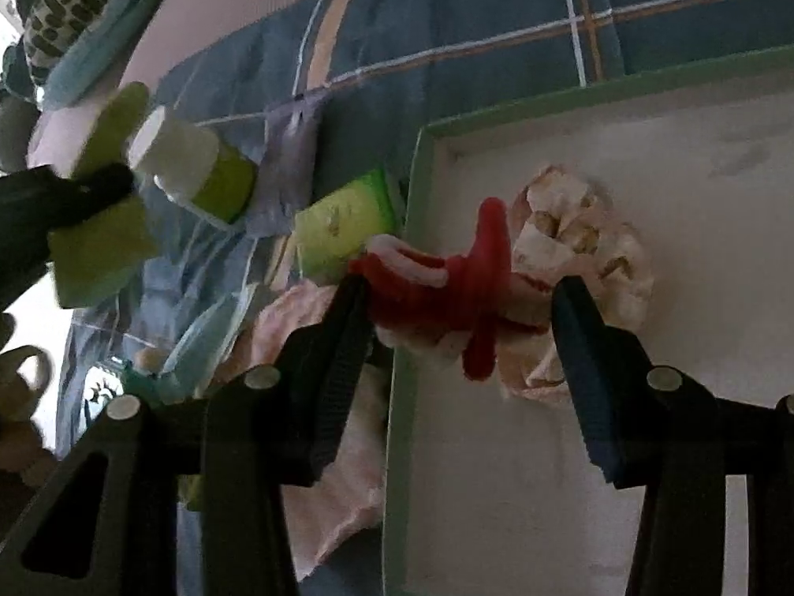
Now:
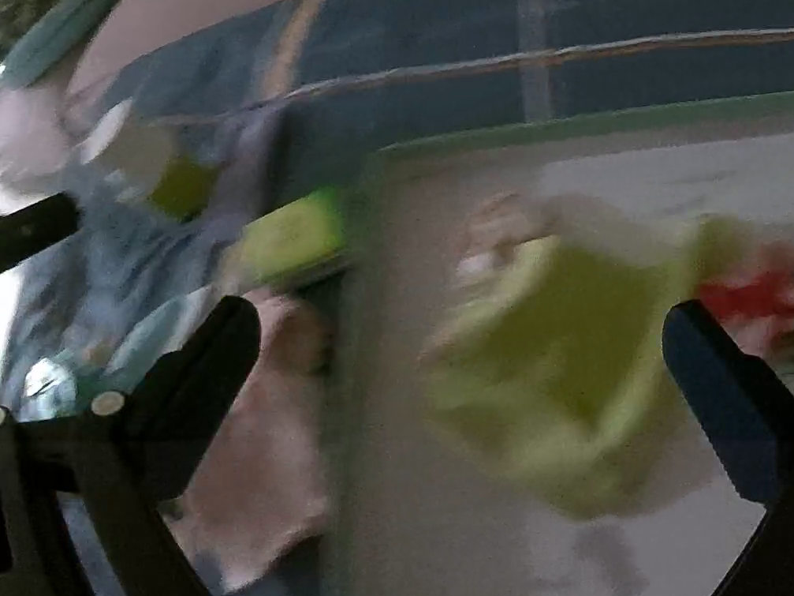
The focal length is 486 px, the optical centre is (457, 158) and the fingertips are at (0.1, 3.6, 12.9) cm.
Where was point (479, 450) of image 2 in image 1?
[538, 425]
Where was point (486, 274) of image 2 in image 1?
[538, 245]
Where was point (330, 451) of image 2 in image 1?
[384, 438]
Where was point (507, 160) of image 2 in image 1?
[555, 129]
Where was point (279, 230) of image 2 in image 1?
[327, 219]
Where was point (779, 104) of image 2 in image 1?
out of view
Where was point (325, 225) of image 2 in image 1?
[373, 210]
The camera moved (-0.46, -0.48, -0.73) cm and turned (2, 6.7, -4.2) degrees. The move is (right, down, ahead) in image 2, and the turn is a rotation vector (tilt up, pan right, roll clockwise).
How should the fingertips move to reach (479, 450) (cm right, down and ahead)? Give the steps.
In image 1: (538, 425)
Lens distortion: too large to triangulate
Depth by eye ≈ 16.5 cm
Right of the camera ≈ 0.9 cm
Down from the camera ≈ 11.4 cm
From the fingertips = (right, down, depth) - fingertips = (0.9, 11.4, 16.5) - (0.1, 3.6, 12.9) = (0.8, 7.8, 3.6) cm
Between the fingers? no
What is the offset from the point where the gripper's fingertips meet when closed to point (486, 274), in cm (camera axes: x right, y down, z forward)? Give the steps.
In image 1: (538, 245)
Lens distortion: too large to triangulate
Depth by eye ≈ 19.7 cm
Right of the camera = (x - centre x) * depth / focal length = (486 - 457) * 19.7 / 486 = 1.2 cm
Down from the camera = (y - centre y) * depth / focal length = (274 - 158) * 19.7 / 486 = 4.7 cm
From the fingertips = (right, down, depth) - fingertips = (1.2, 4.7, 19.7) - (0.1, 3.6, 12.9) = (1.1, 1.1, 6.8) cm
Between the fingers? no
